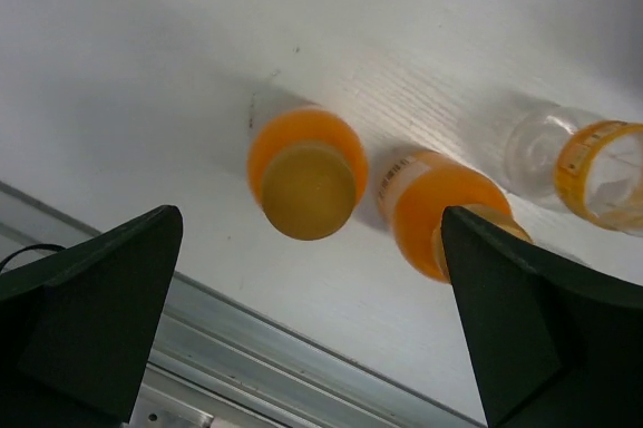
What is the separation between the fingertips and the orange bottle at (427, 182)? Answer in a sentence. Measured at the fingertips, my distance to the orange bottle at (427, 182) is 97 millimeters.
